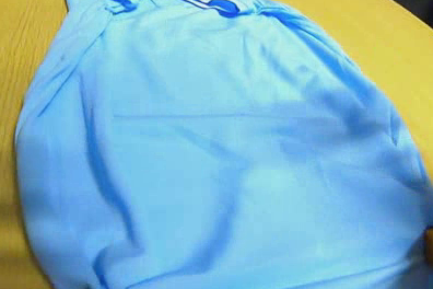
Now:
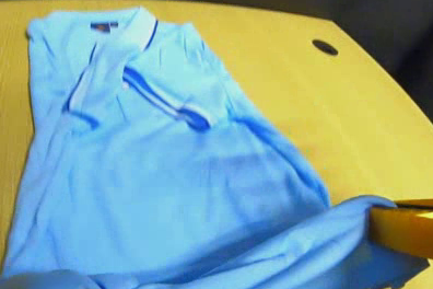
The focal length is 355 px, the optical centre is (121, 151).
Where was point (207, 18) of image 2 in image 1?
out of view
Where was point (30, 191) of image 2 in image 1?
[61, 47]
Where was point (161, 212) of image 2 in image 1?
[199, 65]
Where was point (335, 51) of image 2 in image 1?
out of view
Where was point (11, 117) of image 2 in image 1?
[45, 10]
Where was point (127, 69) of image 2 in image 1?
out of view
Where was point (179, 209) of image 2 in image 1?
[218, 64]
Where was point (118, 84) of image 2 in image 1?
out of view
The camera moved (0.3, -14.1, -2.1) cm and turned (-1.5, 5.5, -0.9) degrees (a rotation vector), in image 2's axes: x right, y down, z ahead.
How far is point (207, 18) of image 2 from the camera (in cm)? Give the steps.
Same point in image 1: out of view, so can't triangulate
Depth ≈ 54.9 cm
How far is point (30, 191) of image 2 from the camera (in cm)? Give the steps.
Same point in image 1: (61, 47)
Lens distortion: too large to triangulate
Depth ≈ 28.5 cm
